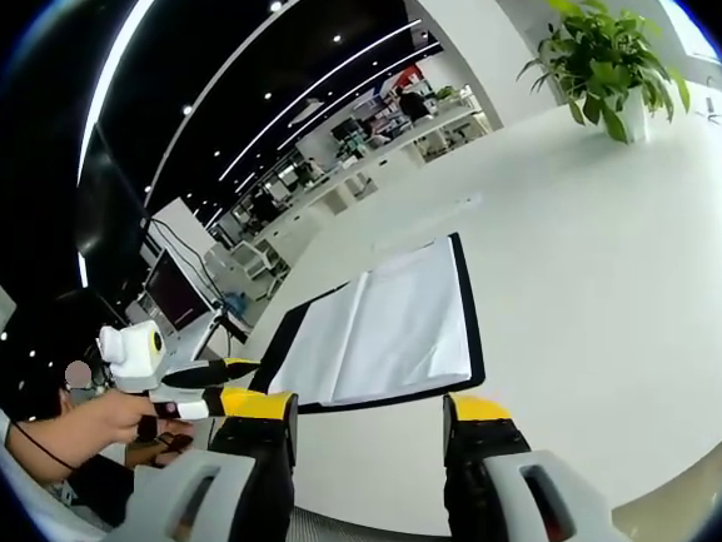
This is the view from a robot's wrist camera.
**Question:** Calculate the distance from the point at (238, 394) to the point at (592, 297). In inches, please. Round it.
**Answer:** 15 in

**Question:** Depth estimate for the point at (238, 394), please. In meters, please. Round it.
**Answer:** 0.23 m

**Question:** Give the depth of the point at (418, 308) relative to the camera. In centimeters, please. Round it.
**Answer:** 37 cm

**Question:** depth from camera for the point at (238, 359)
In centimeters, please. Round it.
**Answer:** 31 cm

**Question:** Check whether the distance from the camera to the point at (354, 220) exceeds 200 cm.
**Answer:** no

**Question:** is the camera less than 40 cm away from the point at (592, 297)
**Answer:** yes

